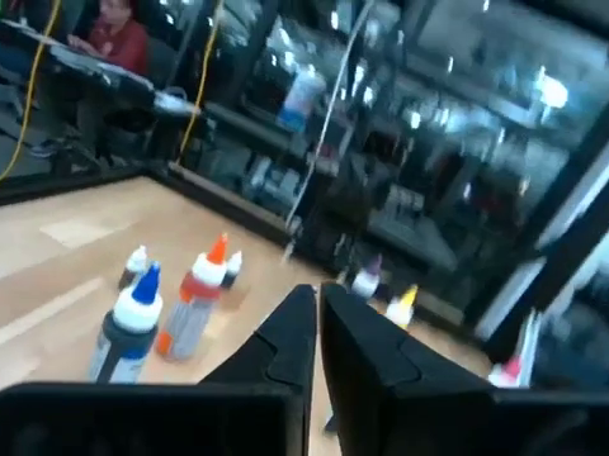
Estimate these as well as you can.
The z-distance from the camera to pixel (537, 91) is 1.650 meters.
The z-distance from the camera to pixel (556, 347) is 0.785 meters.
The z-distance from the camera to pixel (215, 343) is 0.393 meters.
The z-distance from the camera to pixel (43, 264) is 0.367 meters.
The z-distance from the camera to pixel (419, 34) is 1.650 meters.
